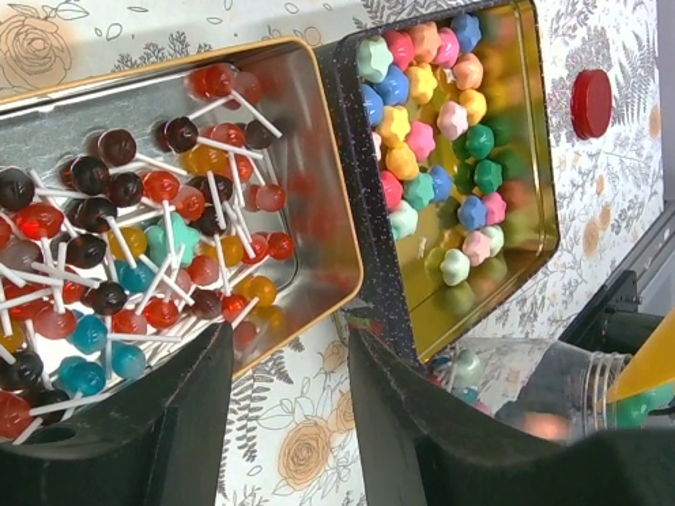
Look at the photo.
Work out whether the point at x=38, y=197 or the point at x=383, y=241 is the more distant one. Looks like the point at x=383, y=241.
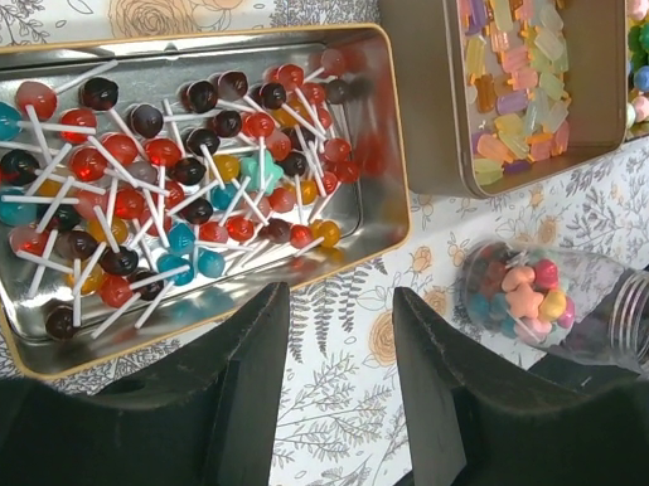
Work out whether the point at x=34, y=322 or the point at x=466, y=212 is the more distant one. Looks like the point at x=466, y=212.
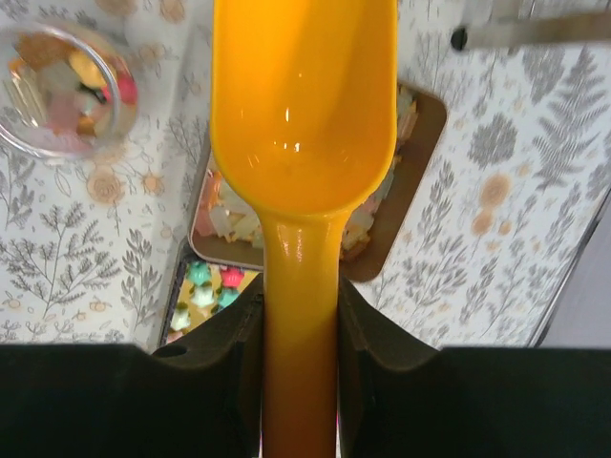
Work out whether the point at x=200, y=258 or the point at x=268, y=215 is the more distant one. Looks like the point at x=200, y=258.
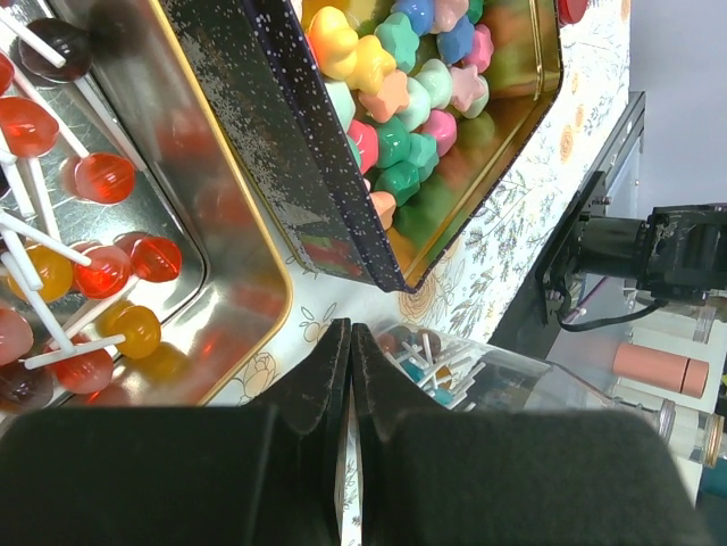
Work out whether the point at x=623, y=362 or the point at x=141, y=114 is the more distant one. Looks like the point at x=623, y=362.
